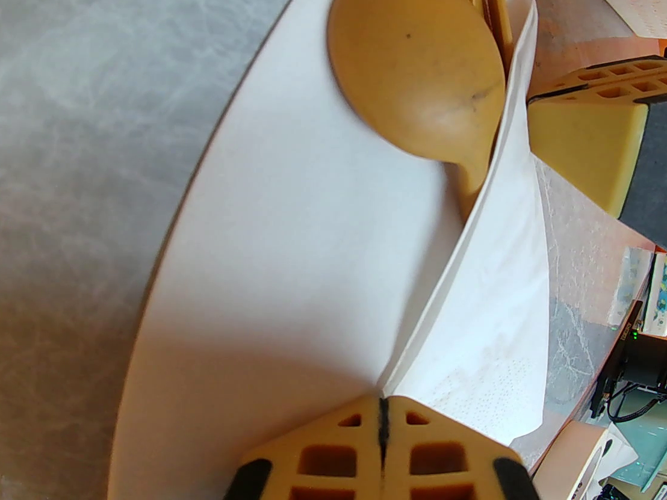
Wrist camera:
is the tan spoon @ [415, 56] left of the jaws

No

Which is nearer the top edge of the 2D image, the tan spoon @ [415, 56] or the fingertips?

The tan spoon @ [415, 56] is nearer the top of the 2D image than the fingertips.

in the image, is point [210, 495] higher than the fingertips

No.

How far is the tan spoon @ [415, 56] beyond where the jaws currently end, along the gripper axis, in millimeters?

14 mm more.

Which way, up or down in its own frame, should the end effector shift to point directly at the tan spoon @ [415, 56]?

It's up.

